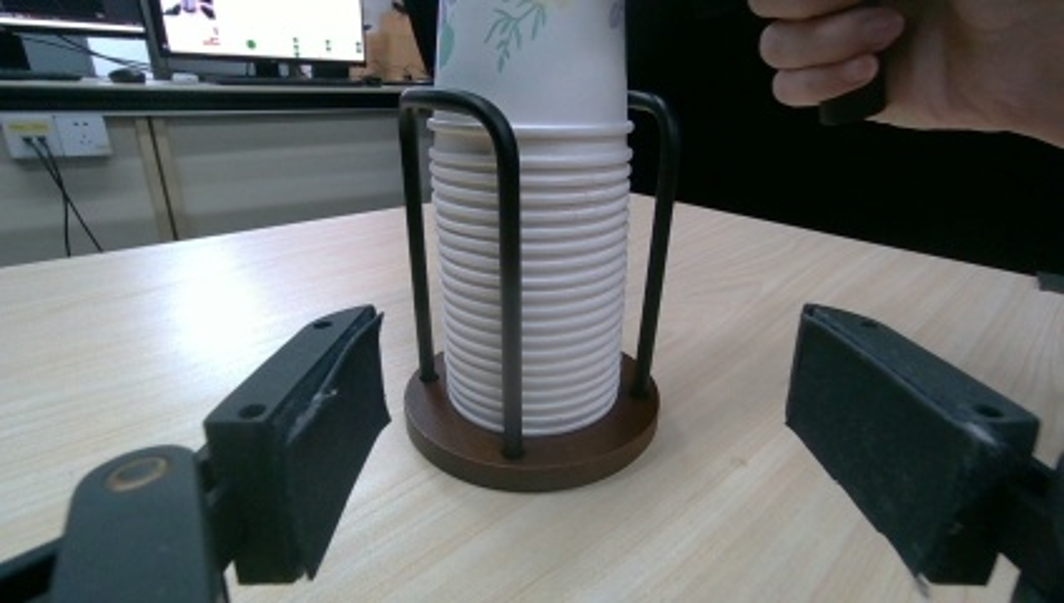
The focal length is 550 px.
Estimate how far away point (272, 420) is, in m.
0.066
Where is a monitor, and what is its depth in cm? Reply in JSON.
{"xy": [272, 33], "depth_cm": 163.0}
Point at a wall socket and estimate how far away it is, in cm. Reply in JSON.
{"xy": [76, 136], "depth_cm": 117.6}
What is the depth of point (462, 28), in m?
0.162
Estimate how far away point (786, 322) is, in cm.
33.6
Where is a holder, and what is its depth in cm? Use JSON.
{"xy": [503, 461], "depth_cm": 19.0}
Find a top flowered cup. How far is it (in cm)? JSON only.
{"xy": [530, 54], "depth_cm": 15.8}
